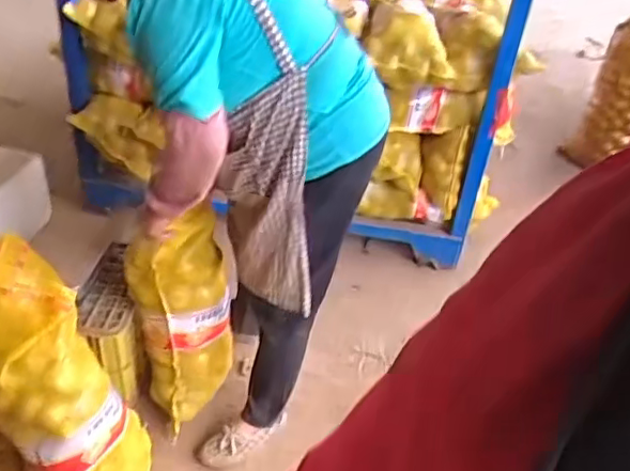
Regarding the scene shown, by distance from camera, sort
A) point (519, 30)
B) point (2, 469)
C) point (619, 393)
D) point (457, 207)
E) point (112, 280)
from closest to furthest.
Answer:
point (619, 393)
point (2, 469)
point (112, 280)
point (519, 30)
point (457, 207)

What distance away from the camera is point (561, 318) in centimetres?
18.3

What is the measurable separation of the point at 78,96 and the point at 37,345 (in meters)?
1.341

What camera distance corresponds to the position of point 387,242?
7.990ft

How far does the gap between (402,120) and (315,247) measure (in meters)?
0.862

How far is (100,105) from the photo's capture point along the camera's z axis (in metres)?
2.081

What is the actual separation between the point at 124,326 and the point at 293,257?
0.508 meters

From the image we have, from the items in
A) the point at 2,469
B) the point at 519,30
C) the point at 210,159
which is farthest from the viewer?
the point at 519,30

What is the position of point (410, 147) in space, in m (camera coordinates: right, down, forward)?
(0.312, -0.287, 2.157)

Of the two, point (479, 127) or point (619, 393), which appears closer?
point (619, 393)

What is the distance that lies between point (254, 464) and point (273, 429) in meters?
0.094

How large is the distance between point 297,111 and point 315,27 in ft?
0.622

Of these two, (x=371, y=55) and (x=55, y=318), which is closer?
(x=55, y=318)

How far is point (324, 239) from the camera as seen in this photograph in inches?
54.01

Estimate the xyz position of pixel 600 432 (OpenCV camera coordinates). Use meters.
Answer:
(0.077, 0.053, 0.178)

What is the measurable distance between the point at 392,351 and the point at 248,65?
1.207 meters

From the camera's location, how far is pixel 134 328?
1644 mm

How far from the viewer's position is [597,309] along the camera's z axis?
0.579ft

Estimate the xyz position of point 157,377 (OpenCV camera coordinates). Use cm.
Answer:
(-41.0, 37.1, 171.7)

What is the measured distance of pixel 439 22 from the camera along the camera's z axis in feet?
7.158

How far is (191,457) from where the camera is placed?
5.198 feet

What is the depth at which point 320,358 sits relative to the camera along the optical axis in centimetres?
205.8

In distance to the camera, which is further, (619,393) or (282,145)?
(282,145)
